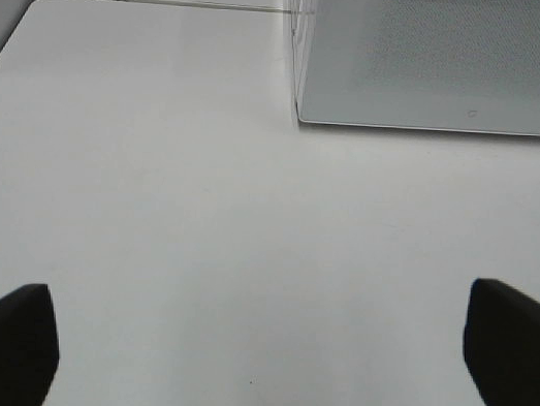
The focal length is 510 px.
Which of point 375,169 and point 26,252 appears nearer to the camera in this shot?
point 26,252

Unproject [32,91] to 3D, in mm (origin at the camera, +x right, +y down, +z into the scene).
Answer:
(-271, -127, 580)

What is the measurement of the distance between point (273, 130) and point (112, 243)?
213mm

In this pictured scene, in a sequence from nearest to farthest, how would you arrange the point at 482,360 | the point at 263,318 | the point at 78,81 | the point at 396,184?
the point at 482,360 → the point at 263,318 → the point at 396,184 → the point at 78,81

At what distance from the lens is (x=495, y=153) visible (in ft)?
1.81

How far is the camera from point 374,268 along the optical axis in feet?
1.46

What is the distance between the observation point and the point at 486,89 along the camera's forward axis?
522 millimetres

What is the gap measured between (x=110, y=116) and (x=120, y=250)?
0.18 m

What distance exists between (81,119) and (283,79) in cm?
24.0

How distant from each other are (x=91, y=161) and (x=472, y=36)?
38.6 cm

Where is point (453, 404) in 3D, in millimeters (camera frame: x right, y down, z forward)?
(131, 143, 373)

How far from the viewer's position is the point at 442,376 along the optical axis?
0.39 metres

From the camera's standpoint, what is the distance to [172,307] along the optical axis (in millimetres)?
410

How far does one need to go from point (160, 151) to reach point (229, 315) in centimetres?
20.3

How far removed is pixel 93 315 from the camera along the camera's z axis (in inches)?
15.84

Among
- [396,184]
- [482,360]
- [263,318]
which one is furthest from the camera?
[396,184]

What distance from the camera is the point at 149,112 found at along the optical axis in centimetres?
56.7

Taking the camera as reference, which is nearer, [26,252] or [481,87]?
[26,252]

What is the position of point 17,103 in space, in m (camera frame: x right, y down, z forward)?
(-0.281, -0.110, 0.565)

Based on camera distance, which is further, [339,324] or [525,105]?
[525,105]

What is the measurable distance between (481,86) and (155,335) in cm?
39.3

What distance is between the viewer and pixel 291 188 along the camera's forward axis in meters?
0.50

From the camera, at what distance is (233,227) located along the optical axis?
18.38 inches
